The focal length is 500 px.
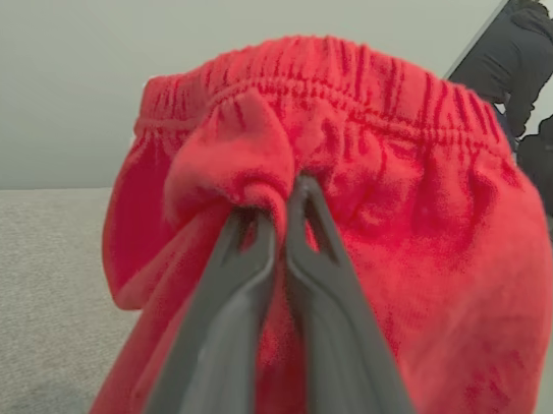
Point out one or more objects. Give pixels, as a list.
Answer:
- red garment (426,271)

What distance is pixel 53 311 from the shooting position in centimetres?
31.7

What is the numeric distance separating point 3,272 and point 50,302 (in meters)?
0.04

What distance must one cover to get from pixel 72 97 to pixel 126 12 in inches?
5.55

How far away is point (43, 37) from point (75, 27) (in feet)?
0.13

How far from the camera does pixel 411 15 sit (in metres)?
1.00

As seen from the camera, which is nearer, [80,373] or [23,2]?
[80,373]

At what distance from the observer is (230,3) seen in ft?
2.33

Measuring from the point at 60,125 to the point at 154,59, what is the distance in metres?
0.16

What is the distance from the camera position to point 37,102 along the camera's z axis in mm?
643

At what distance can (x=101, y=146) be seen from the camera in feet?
2.51

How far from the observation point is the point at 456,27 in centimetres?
113.1

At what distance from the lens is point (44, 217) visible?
38.5 centimetres

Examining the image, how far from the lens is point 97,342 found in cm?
31.7

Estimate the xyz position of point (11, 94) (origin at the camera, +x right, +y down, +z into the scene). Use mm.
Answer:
(-338, -145, 612)

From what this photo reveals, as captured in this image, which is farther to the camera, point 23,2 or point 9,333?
point 23,2

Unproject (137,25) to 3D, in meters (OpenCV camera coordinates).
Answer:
(-0.187, -0.246, 0.648)
